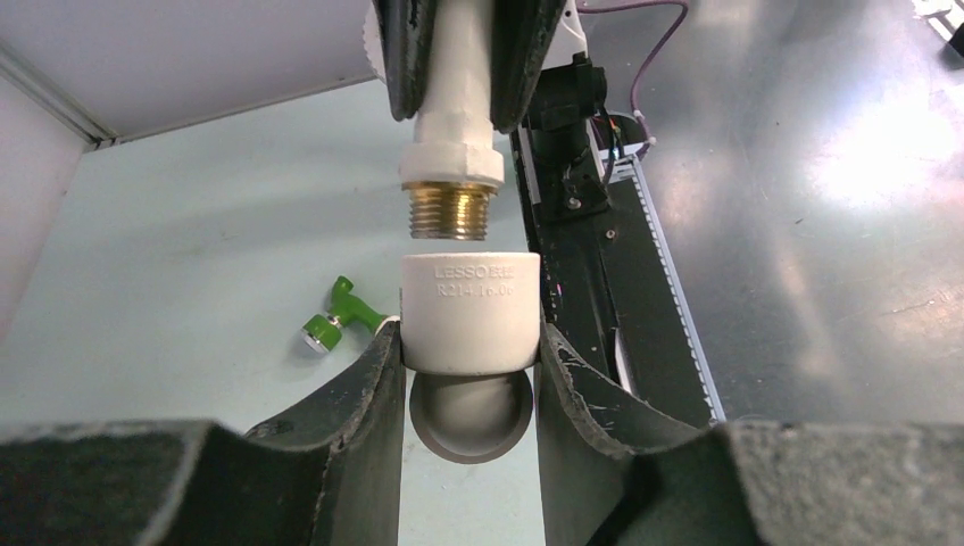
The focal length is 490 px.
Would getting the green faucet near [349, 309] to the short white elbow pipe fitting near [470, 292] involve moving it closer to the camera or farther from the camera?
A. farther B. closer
B. closer
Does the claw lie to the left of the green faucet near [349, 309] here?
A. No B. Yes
A. No
